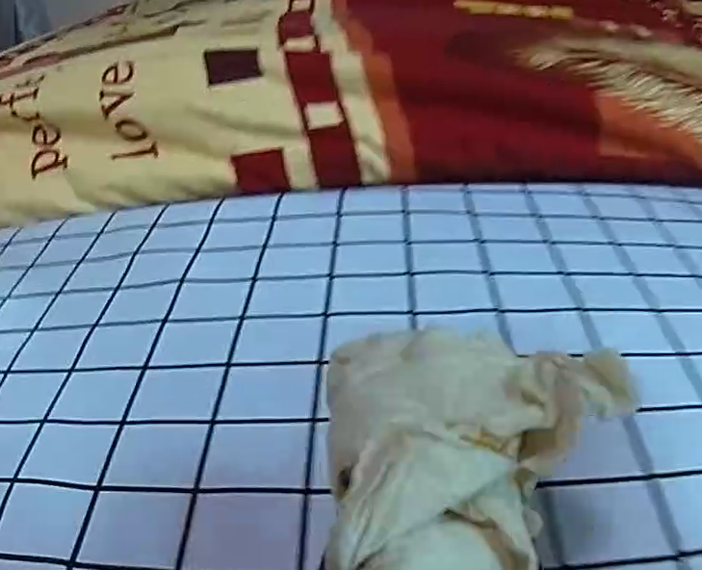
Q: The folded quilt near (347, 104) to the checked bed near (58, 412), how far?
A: 12.3 in
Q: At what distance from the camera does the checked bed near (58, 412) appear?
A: 10.3 in
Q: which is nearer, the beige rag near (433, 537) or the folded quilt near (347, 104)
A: The beige rag
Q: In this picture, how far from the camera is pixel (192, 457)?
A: 9.1 in
